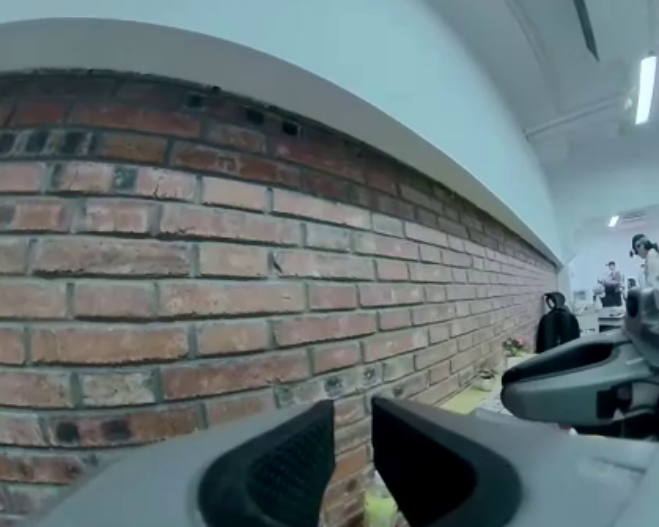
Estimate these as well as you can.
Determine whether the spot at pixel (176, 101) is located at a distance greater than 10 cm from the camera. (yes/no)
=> yes
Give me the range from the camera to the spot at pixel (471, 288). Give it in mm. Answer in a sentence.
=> The range from the camera to the spot at pixel (471, 288) is 791 mm.
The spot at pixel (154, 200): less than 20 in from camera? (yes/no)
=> yes
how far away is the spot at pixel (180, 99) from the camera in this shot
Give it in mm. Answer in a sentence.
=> Looking through the camera, the spot at pixel (180, 99) is about 347 mm away.
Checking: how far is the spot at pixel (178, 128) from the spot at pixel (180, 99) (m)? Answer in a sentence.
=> Taking depth into account, the spot at pixel (178, 128) and the spot at pixel (180, 99) are 0.065 m apart.
